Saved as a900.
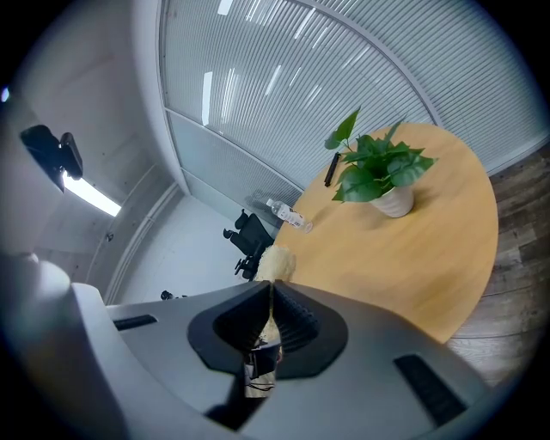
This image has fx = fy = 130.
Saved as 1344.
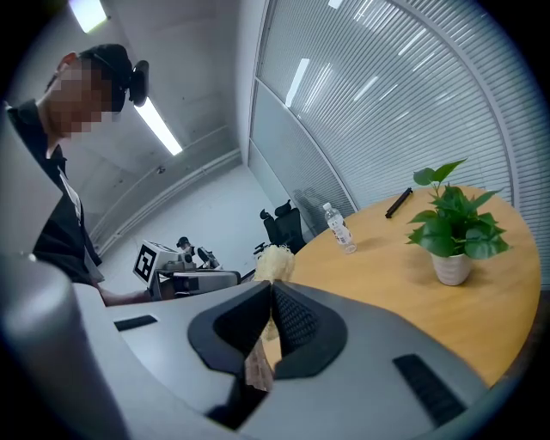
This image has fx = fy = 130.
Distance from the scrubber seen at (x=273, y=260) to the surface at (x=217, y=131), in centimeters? 363.2
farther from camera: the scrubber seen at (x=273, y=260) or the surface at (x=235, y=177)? surface at (x=235, y=177)
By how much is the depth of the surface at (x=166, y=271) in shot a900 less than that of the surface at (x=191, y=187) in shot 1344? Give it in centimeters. 77.0
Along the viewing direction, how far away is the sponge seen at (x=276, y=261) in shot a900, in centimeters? 11.9
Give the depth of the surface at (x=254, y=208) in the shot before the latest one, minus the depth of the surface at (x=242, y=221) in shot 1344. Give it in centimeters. -114.5
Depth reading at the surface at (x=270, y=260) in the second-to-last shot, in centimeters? 12.0
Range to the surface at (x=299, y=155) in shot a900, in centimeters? 92.8
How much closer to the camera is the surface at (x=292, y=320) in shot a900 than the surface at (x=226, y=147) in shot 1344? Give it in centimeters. 307.7
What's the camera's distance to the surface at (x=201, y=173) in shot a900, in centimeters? 188.2
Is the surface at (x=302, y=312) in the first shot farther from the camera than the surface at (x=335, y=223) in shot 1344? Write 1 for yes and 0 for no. 0
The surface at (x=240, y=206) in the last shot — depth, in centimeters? 327.3
